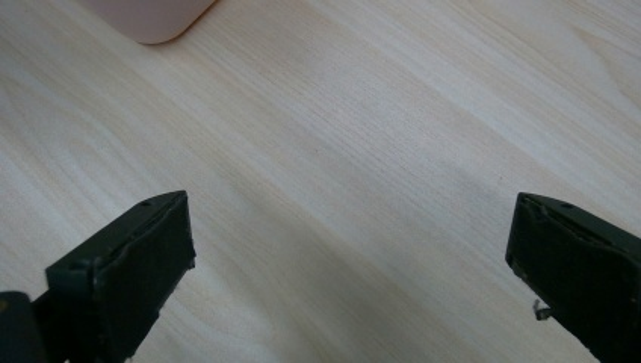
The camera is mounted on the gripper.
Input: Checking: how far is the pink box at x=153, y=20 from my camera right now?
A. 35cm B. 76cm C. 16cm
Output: C. 16cm
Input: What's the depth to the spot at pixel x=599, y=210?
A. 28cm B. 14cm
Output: B. 14cm
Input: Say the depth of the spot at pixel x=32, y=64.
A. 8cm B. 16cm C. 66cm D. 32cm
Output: B. 16cm
